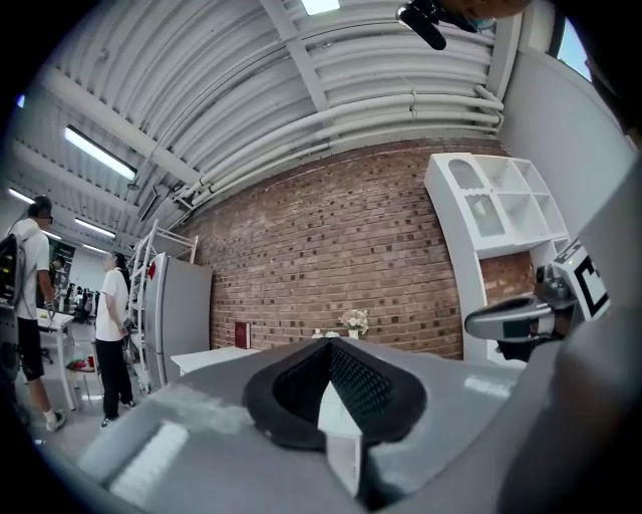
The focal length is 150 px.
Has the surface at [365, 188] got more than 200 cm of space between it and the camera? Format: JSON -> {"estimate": false}
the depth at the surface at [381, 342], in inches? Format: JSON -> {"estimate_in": 33.0}
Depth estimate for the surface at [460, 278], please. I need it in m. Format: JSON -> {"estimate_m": 0.675}
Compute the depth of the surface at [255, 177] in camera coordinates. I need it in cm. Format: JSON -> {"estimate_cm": 161.3}
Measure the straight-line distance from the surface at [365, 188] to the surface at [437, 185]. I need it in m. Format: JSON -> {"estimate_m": 0.549}
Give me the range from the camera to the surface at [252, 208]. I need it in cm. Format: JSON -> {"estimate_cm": 153.4}
